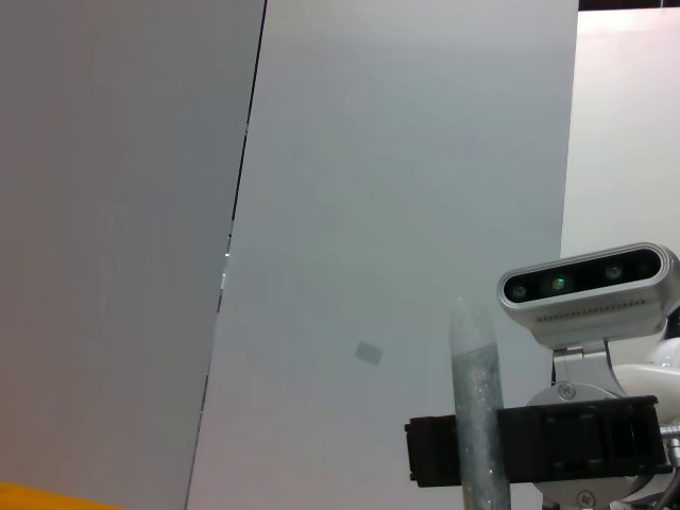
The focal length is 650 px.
Point <652, 75> sits 241.7 centimetres from the camera.
The distance between the lens and point <445, 66> is 80.6 centimetres.
From the viewpoint of this photo, point <176, 362> is 73.2 centimetres away.
